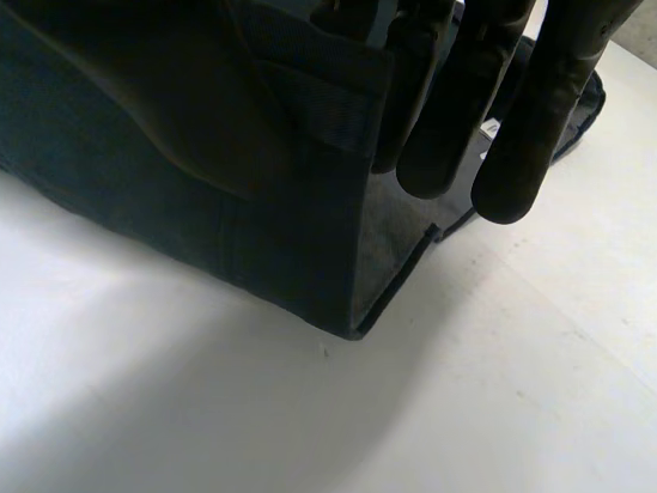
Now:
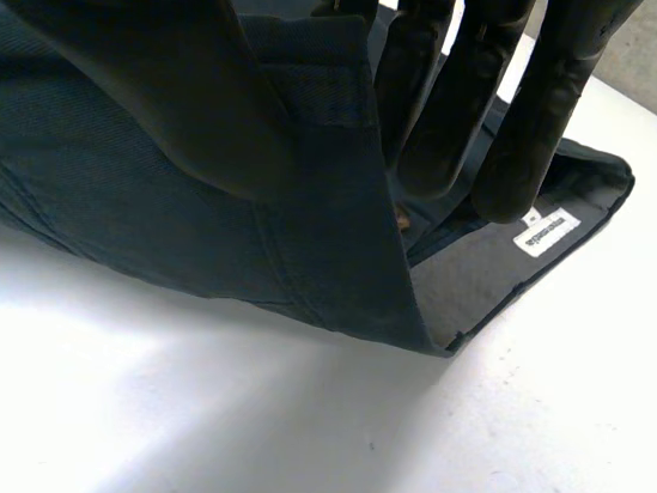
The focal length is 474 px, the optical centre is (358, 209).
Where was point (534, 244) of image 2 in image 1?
hidden
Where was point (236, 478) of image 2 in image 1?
[171, 385]
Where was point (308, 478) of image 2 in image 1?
[253, 384]
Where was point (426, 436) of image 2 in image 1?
[384, 342]
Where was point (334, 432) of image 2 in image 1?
[283, 339]
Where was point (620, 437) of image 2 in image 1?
[585, 344]
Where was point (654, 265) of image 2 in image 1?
[622, 186]
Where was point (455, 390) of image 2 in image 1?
[416, 299]
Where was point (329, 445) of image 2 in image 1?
[278, 352]
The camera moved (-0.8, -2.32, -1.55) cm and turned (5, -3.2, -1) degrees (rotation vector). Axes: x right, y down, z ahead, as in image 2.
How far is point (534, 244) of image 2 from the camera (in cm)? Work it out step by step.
Same point in image 1: hidden, so can't triangulate
Depth ≈ 28.7 cm
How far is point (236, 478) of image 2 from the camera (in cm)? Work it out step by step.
Same point in image 1: (171, 385)
Lens distortion: small
With the camera's turn undone = (171, 385) rotated by (-5, 3.2, 1) degrees = (191, 426)
Shift in y = 426 - 478 = -52 px
Pixels from centre = 426 - 209 = 217 px
Depth = (focal length × move down - pixels from centre × move ahead) / shift = (474 × (-2.32) - 217 × (-1.55)) / (-52) = (-1099.68 - (-336.35)) / (-52) = -763.33 / (-52) = 14.7 cm
